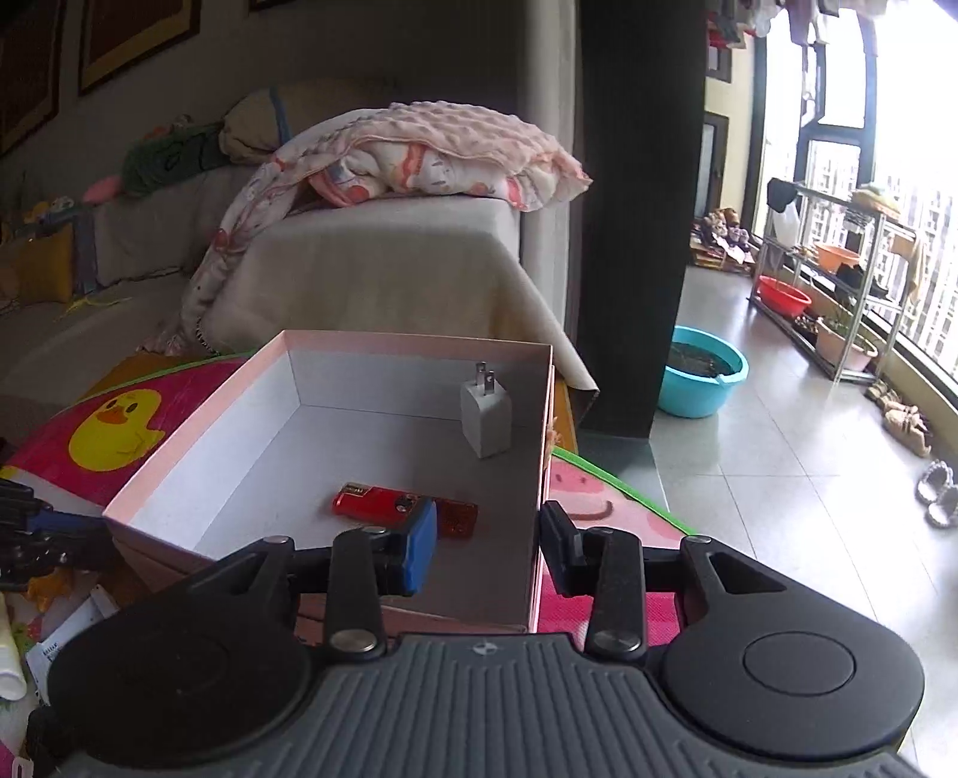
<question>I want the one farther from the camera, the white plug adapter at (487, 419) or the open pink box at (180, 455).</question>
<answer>the white plug adapter</answer>
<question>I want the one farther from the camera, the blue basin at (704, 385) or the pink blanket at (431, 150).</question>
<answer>the blue basin</answer>
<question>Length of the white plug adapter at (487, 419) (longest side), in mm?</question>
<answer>54 mm</answer>
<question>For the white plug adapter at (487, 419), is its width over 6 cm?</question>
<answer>no</answer>
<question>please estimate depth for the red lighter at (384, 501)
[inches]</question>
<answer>8.3 in</answer>
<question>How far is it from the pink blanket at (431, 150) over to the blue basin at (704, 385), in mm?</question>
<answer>1003 mm</answer>
